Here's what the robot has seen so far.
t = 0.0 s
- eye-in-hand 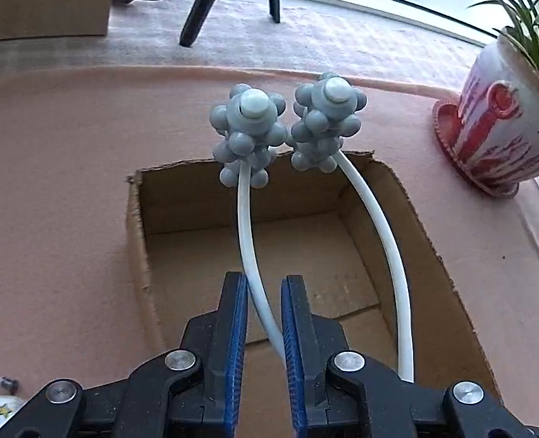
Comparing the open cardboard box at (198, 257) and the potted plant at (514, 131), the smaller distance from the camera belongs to the open cardboard box.
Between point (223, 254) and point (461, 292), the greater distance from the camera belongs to point (461, 292).
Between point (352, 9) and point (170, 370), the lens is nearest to point (170, 370).
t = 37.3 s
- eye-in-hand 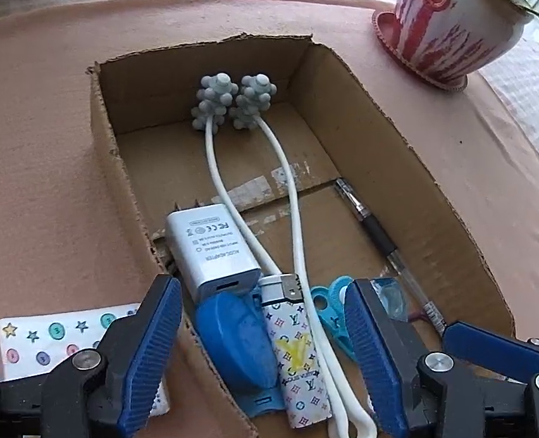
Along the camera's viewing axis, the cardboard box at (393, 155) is 24.8 cm out.
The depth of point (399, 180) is 25.0 cm.
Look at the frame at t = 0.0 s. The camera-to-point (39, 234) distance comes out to 21.0 cm.
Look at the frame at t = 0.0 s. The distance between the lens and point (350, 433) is 6.7 cm.
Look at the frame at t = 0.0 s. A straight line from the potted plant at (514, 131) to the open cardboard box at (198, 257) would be 31.7 cm long.
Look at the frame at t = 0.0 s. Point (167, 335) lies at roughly 20.6 cm from the camera.
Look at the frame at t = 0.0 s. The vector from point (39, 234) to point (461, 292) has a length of 33.3 cm.
